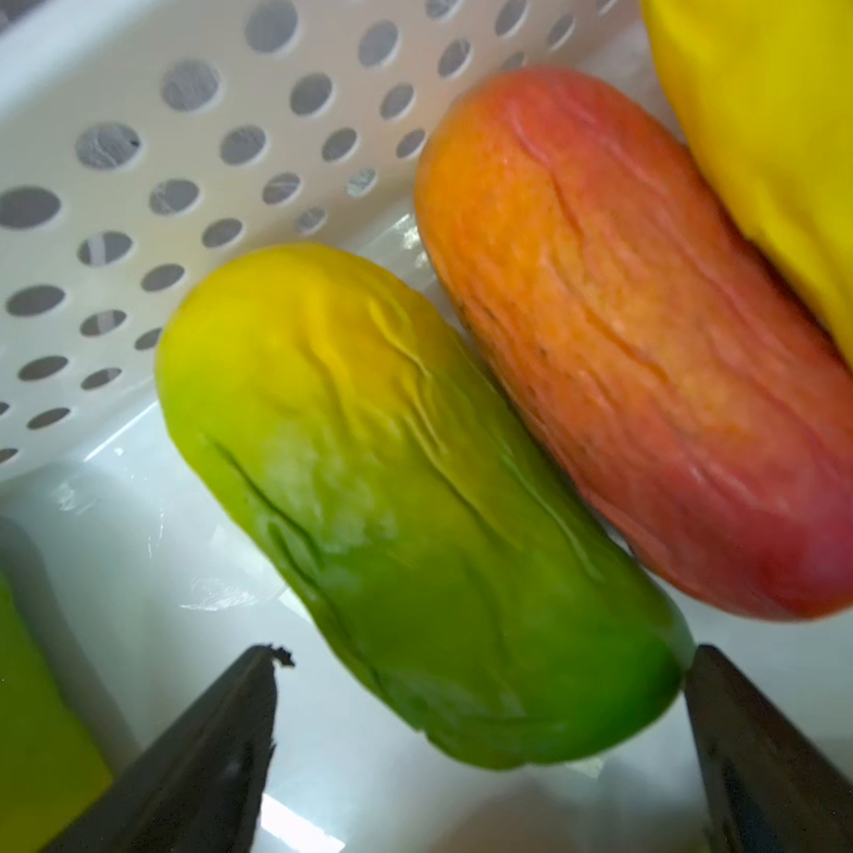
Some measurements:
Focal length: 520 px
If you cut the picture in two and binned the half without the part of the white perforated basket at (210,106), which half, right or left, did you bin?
Right
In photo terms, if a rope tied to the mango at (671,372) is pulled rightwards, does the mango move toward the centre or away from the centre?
Away from the centre
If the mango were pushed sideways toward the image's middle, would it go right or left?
Left
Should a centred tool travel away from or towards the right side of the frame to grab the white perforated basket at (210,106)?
Away from
